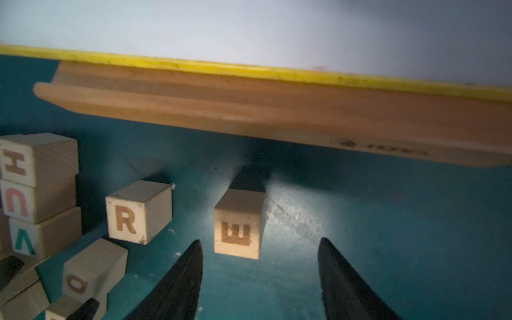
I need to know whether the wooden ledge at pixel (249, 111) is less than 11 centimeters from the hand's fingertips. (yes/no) Yes.
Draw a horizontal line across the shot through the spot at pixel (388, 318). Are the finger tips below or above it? Above.
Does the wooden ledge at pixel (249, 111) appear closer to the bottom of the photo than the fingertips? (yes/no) No.
